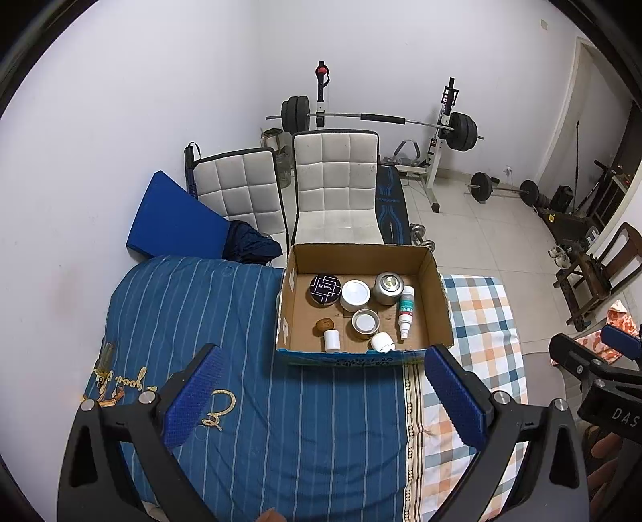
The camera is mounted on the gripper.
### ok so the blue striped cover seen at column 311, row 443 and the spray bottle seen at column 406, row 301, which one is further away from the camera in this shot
the spray bottle

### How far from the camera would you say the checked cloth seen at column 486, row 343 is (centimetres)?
49.6 cm

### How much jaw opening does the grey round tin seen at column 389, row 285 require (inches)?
2.5 in

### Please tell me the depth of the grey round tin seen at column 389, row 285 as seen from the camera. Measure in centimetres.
54.1 cm

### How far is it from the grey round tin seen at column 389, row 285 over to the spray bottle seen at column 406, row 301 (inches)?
2.3 in

